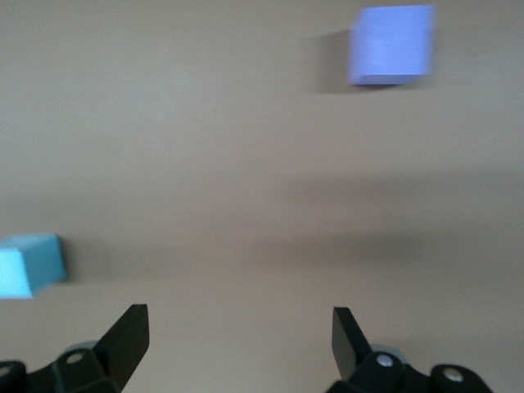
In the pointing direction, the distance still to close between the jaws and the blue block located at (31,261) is 21.3 centimetres.
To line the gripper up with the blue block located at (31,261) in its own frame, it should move 26.7 centimetres to the left and 4.2 centimetres down.
